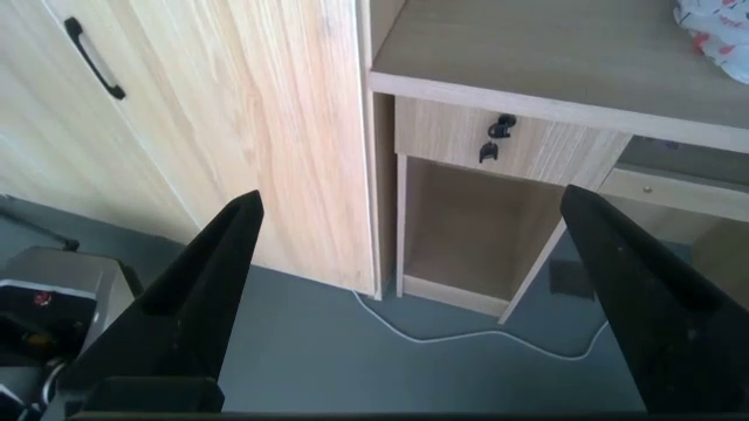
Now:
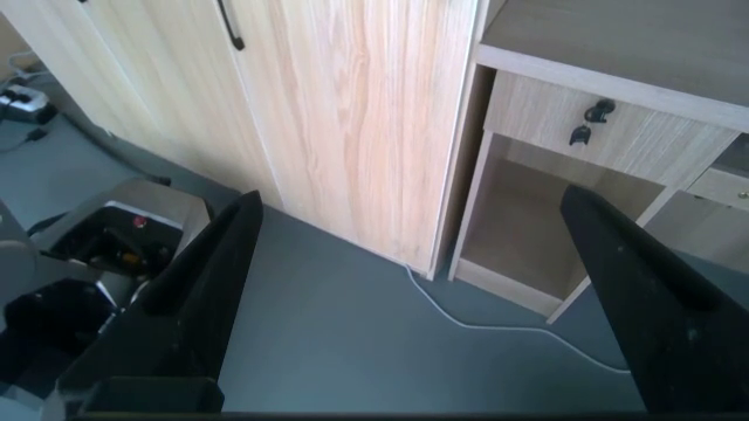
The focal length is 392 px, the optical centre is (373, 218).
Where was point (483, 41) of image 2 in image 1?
[374, 68]
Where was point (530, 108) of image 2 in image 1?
[436, 129]
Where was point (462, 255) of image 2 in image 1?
[406, 272]
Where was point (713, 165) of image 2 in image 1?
[616, 165]
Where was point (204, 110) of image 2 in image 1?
[101, 163]
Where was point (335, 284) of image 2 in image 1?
[282, 321]
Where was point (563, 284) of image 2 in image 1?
[507, 287]
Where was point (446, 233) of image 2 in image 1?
[384, 254]
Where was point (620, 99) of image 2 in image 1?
[518, 114]
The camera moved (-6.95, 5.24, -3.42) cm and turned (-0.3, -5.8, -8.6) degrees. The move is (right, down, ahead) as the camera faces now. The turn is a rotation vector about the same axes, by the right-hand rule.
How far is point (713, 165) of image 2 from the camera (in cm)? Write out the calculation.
In image 1: (616, 165)
Lens distortion: small
With the camera's turn undone = (616, 165) rotated by (0.3, 5.8, 8.6) degrees = (681, 202)
Disparity in y = 202 - 165 = 37 px
Pixels from centre = 202 - 218 = -16 px
Depth = (focal length × move down - pixels from centre × move ahead) / disparity = (392 × 5.24 - (-16) × (-3.42)) / 37 = (2054.08 - 54.72) / 37 = 1999.36 / 37 = 54.0 cm
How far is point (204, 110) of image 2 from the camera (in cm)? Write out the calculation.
In image 1: (101, 163)
Lens distortion: small
With the camera's turn undone = (101, 163) rotated by (0.3, 5.8, 8.6) degrees = (166, 129)
Disparity in x = 166 - 204 = -38 px
Pixels from centre = 166 - 373 = -207 px
Depth = (focal length × move right - pixels from centre × move ahead) / disparity = (392 × (-6.95) - (-207) × (-3.42)) / (-38) = (-2724.4 - 707.94) / (-38) = -3432.34 / (-38) = 90.3 cm
